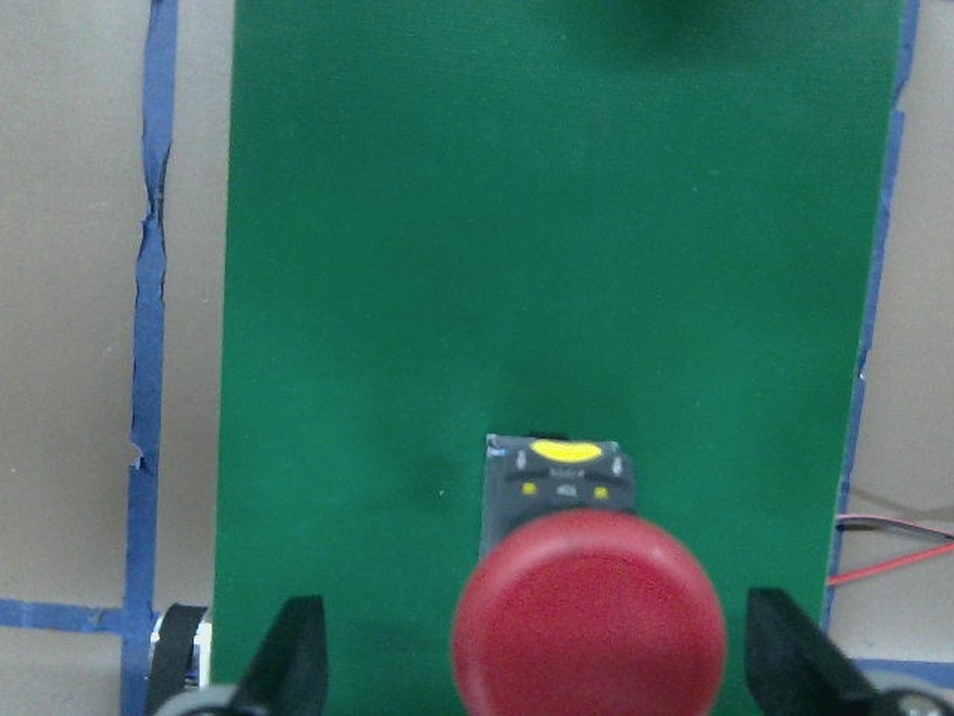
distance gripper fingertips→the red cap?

0.029 metres

